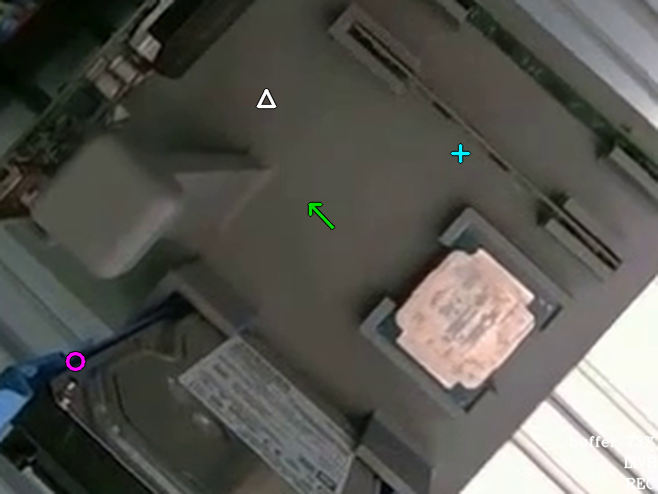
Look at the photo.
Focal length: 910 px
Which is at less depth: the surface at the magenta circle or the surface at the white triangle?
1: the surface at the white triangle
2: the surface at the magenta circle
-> 2
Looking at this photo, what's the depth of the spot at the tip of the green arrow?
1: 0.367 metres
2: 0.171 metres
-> 1
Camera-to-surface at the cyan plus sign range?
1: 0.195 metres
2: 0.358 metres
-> 2
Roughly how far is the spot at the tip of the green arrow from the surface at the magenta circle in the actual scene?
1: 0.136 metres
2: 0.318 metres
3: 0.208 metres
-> 1
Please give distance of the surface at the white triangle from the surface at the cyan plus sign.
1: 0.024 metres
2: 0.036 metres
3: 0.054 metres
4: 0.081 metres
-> 4
